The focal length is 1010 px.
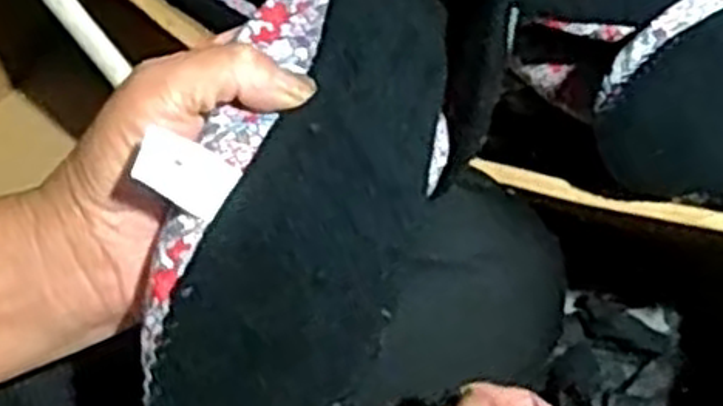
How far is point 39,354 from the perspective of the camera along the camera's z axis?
1.234 ft

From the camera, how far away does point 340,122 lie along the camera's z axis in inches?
14.57

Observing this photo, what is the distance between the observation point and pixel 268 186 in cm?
35.0

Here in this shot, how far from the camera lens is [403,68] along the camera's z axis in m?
0.40

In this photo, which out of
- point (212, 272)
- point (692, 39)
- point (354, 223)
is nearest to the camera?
point (212, 272)

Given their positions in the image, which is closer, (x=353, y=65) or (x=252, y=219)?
(x=252, y=219)

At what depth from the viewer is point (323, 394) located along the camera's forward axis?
0.38 metres

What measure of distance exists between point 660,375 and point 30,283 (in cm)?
53.0

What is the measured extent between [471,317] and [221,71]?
0.652 ft

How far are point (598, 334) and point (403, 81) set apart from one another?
406 millimetres

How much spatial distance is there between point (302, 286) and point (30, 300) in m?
0.10

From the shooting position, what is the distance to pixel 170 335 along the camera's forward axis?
0.34 meters

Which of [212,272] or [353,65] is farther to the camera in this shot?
[353,65]

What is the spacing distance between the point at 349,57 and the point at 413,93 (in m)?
0.04

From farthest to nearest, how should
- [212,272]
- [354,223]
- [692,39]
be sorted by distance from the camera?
[692,39], [354,223], [212,272]

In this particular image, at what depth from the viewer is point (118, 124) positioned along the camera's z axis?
347 millimetres

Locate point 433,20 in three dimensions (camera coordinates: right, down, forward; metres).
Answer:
(0.030, -0.076, 0.416)

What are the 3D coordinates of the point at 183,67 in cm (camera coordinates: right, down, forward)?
(-6.2, -4.7, 35.1)

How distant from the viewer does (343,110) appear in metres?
0.37

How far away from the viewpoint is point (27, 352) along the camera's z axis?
0.38 meters

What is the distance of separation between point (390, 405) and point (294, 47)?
178 millimetres

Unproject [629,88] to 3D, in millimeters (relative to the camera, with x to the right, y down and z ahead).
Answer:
(143, -61, 537)
